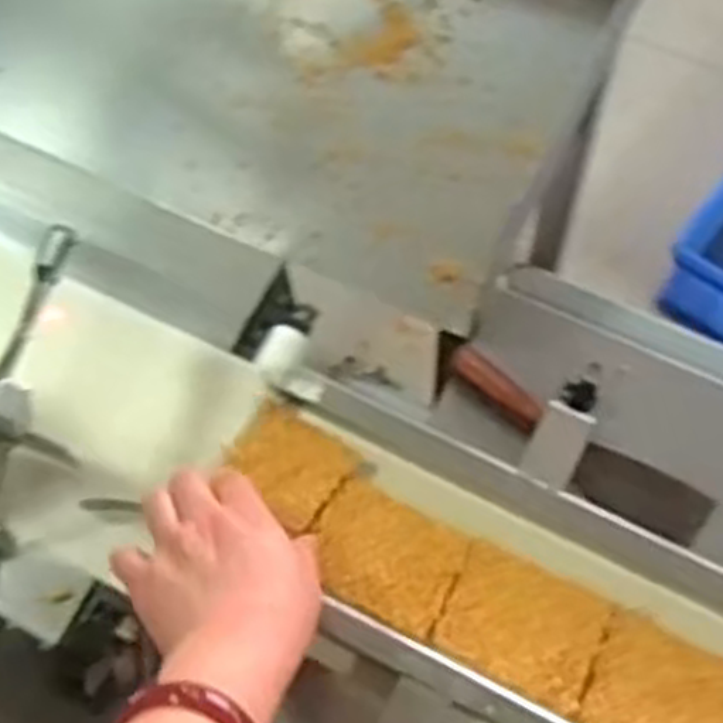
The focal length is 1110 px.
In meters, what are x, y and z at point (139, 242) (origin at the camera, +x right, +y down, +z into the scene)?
(-0.155, -0.083, 0.767)

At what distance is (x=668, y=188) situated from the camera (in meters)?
1.58

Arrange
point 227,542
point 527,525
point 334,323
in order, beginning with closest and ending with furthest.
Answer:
point 227,542 → point 527,525 → point 334,323

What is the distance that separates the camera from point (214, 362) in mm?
720

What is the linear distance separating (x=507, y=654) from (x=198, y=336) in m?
0.28

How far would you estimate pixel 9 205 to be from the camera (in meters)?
0.79

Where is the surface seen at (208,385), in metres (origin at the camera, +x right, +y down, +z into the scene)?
(-0.099, 0.015, 0.717)

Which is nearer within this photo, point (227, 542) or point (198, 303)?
point (227, 542)

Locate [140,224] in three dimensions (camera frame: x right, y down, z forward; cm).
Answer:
(-15.6, -9.7, 78.0)

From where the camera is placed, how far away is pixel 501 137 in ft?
2.65

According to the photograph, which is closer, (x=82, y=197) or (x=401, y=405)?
(x=401, y=405)

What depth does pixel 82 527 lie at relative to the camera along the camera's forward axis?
27.33 inches

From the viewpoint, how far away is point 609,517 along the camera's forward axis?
2.187 feet

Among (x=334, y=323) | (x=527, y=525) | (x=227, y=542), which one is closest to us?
(x=227, y=542)

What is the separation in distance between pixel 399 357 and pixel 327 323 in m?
0.06

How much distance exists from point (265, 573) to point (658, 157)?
118.6cm

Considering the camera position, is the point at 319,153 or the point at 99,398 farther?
the point at 319,153

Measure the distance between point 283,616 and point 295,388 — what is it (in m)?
0.18

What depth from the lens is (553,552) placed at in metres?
0.67

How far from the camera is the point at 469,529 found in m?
0.68

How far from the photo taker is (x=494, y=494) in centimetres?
67.7

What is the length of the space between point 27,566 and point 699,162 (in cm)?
120.4

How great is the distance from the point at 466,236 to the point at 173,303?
8.19 inches
